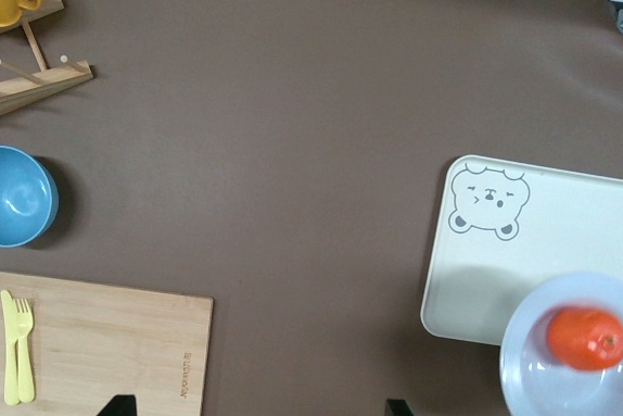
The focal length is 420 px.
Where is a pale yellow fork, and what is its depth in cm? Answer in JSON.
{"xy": [25, 317], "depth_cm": 61.4}
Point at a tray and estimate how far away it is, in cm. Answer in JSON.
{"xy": [519, 225], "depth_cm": 61.3}
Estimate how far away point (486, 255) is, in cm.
61.7
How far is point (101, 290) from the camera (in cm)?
61.3
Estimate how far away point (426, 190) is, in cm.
61.1
